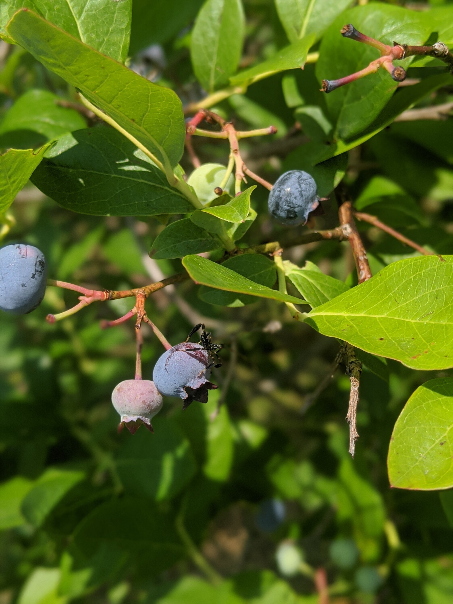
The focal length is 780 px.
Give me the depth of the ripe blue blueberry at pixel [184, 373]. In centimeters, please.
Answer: approx. 17.4 cm
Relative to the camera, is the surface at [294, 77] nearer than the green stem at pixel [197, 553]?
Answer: yep
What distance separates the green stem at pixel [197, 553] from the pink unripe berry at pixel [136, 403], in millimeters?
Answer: approx. 127 mm
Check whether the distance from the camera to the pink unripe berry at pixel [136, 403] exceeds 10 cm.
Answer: yep
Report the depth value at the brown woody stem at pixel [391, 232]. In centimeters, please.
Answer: approx. 21.5 cm
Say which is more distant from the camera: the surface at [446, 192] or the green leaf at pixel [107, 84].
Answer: the surface at [446, 192]
